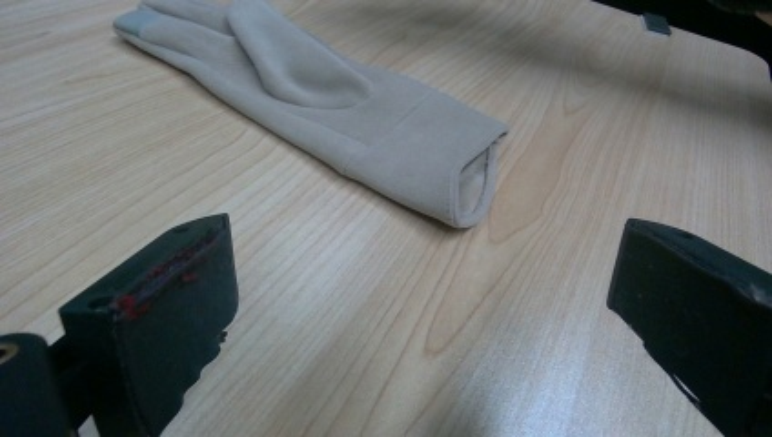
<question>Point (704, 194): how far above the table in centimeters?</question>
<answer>Its height is 0.0 centimeters.</answer>
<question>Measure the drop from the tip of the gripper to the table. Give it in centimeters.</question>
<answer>I'd estimate 3.7 centimeters.</answer>
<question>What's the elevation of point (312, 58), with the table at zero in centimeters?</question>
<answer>It's 1.9 centimeters up.</answer>
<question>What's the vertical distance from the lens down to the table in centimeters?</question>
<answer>The camera is at 12.5 centimeters.</answer>
